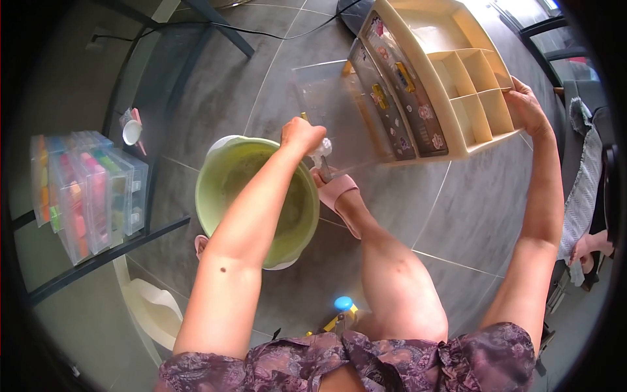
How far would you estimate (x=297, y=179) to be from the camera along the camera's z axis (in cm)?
52.4

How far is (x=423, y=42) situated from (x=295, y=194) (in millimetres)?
452

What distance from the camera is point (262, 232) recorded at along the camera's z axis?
0.239 meters

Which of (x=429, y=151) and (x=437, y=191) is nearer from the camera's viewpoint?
(x=429, y=151)

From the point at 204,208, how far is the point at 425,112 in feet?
1.705

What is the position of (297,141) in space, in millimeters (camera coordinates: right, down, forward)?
(-25, -86, 301)

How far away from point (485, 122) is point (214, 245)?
1.269 ft

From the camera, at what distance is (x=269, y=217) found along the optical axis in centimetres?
25.0

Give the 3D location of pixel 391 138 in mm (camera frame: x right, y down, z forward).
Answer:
(152, -114, 362)

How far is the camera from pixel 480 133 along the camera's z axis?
211 mm

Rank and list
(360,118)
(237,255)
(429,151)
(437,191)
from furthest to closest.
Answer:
(437,191) > (360,118) > (429,151) > (237,255)

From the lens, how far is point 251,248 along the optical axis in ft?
0.725

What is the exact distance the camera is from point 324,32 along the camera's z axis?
0.431 m

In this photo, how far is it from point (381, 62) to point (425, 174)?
0.378 meters

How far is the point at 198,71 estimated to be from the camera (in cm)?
47.9

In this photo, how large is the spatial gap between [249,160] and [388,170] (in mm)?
378

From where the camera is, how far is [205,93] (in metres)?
0.499

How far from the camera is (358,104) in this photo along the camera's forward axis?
44.7 cm

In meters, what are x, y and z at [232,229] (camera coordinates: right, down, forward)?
(-0.091, 0.037, 0.211)

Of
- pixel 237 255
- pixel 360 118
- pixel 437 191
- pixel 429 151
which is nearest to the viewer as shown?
pixel 237 255

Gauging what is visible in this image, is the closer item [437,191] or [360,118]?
[360,118]

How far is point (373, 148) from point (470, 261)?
0.583 metres
